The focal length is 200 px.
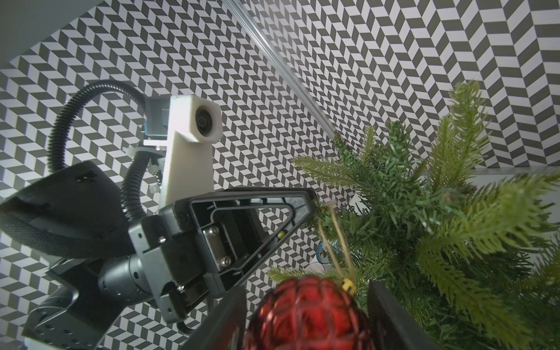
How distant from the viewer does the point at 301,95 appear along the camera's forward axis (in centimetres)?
76.7

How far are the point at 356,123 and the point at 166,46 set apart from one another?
64.9cm

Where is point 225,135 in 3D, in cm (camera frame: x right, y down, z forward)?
(-20.7, -13.7, 66.4)

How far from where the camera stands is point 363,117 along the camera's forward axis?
26.08 inches

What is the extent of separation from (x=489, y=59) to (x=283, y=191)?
48.0 centimetres

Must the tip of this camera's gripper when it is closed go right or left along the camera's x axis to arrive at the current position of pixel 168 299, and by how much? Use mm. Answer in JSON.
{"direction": "left", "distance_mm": 76}

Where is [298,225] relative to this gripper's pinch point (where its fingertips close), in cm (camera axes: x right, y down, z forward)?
(0.3, -2.3, 3.4)

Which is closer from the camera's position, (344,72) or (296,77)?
(344,72)

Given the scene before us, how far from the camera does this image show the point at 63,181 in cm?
14.8

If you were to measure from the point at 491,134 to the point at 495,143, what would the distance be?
26 millimetres

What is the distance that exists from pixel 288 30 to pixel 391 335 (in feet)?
2.37

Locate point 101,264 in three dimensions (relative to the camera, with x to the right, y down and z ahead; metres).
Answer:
(-0.164, 0.071, 0.174)

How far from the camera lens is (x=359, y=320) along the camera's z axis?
70mm

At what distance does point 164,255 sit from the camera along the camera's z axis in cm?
11.8

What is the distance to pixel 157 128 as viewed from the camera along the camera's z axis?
0.484 ft

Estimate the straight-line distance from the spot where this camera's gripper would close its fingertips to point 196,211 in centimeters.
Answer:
8.3

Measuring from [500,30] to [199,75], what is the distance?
70.5 centimetres

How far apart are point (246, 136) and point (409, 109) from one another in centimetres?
50.2

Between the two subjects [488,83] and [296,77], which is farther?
[296,77]

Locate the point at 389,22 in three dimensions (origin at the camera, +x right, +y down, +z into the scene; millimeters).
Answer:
(218, -311, 416)

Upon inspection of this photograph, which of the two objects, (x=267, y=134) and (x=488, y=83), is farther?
(x=267, y=134)

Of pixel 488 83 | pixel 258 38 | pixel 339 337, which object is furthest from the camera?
pixel 258 38

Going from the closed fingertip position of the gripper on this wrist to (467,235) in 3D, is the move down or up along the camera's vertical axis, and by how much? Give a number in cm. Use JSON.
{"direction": "up", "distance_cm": 2.3}

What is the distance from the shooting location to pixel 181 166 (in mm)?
148

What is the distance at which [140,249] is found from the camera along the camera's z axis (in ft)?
0.40

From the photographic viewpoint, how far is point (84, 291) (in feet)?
0.54

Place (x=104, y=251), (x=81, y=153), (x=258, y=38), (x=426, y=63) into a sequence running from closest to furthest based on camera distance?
(x=104, y=251) → (x=426, y=63) → (x=81, y=153) → (x=258, y=38)
